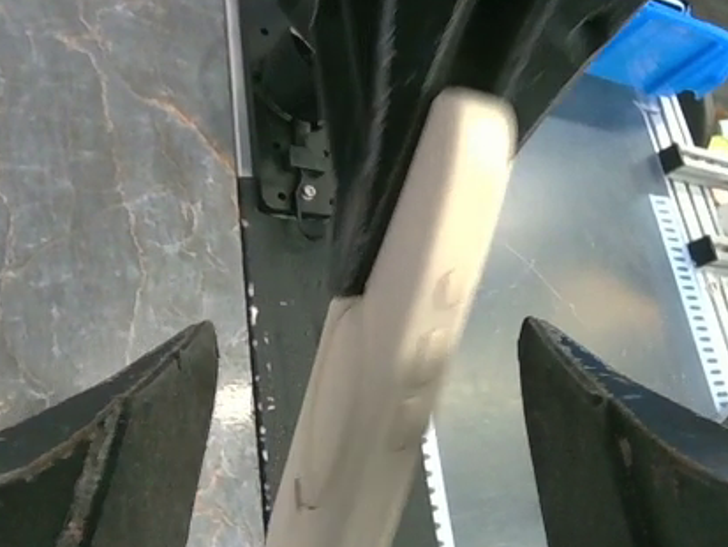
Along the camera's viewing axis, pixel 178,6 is 500 millimetres out.
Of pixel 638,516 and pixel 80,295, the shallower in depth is pixel 638,516.
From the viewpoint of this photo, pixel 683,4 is 767 millimetres away.
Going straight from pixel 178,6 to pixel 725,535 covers 518 millimetres.
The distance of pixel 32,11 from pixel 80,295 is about 194 millimetres.
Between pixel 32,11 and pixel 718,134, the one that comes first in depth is pixel 32,11.
